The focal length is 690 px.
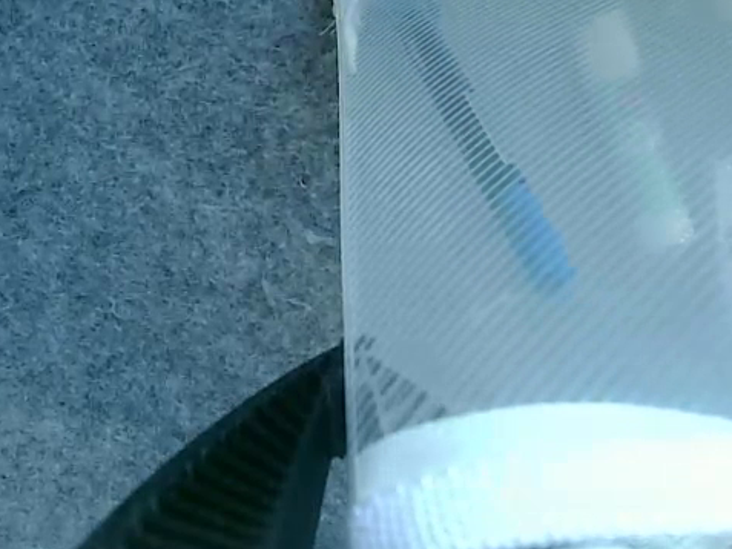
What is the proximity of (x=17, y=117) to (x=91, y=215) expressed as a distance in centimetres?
4.7

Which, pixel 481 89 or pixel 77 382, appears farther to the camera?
pixel 77 382

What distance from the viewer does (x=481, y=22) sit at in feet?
0.732

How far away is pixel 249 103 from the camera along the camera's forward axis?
272mm

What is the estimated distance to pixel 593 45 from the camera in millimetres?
223

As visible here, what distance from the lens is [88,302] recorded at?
28.6 cm

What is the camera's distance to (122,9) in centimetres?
26.6

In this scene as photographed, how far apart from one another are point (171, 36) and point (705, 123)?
0.194 meters

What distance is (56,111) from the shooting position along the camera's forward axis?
273mm

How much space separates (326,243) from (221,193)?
0.046 metres

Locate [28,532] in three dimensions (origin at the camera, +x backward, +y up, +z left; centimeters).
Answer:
(-30.1, -11.0, 14.4)

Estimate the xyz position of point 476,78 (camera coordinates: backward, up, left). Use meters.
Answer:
(-0.218, 0.062, -0.035)

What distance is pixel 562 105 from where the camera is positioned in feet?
0.719

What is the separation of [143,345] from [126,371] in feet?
0.044

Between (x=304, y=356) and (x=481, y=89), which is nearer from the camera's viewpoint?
(x=481, y=89)

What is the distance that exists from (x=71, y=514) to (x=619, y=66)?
279mm

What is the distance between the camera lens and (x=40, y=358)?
0.290 m

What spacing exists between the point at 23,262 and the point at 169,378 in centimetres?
7.5

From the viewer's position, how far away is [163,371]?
11.44 inches

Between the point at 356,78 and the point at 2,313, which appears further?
the point at 2,313

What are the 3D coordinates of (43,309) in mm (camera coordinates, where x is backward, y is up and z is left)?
(-287, -14, 132)
